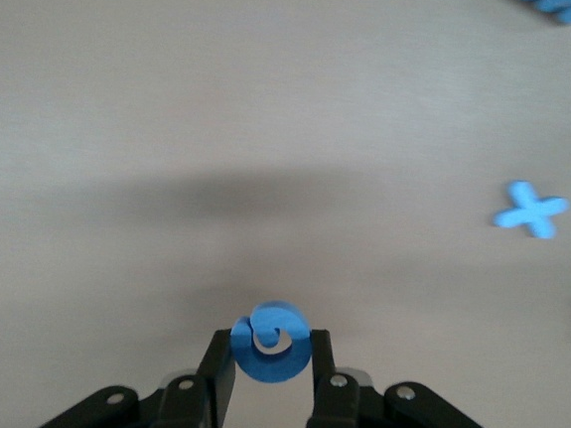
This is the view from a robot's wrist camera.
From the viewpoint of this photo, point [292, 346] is 15 centimeters away.
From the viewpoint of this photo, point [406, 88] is 22 centimeters away.
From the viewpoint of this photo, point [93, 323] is 26 centimeters away.
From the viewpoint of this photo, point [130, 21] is 23 centimeters away.
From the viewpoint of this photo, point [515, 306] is 23 centimeters away.
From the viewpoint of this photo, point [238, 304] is 25 centimeters away.
